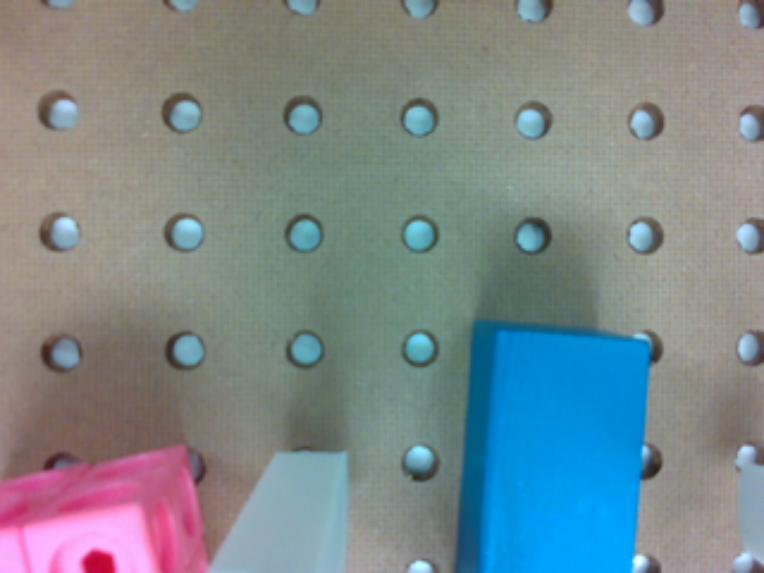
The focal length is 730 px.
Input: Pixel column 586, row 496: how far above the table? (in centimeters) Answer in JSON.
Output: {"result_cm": 3.0}
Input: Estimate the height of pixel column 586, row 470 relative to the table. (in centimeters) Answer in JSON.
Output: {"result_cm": 3.0}
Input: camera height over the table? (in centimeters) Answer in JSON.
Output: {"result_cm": 15.6}
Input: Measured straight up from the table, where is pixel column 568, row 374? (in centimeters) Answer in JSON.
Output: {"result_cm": 3.0}
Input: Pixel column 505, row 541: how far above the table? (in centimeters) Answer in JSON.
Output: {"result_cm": 3.0}
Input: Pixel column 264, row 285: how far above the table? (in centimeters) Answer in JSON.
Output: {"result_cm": 0.0}
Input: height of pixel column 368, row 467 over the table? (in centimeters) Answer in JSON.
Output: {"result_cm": 0.0}
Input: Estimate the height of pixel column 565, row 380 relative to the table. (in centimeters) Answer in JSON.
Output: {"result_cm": 3.0}
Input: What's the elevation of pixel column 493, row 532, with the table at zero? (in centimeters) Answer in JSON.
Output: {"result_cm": 3.0}
